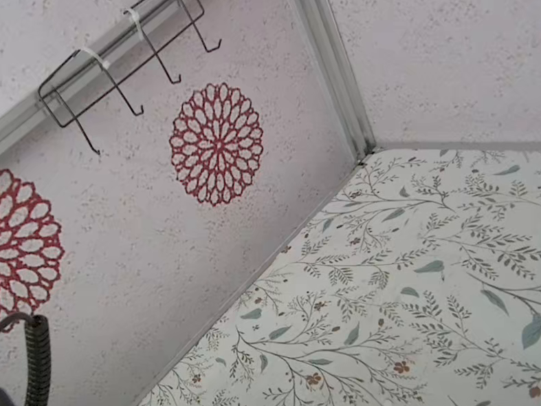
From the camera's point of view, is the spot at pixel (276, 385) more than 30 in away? no
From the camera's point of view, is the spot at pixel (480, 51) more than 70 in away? no
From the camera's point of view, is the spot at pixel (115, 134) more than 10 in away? yes
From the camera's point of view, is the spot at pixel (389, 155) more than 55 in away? no
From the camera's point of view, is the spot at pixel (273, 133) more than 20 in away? yes
